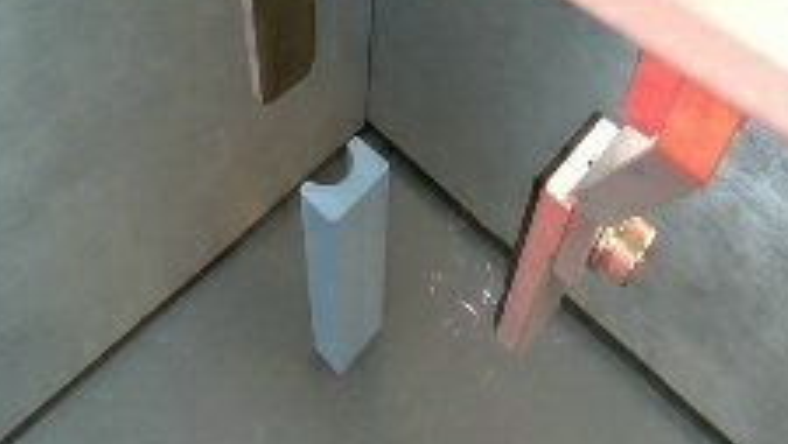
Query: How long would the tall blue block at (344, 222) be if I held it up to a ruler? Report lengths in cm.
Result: 9.8
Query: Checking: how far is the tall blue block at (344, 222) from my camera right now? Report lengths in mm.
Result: 251
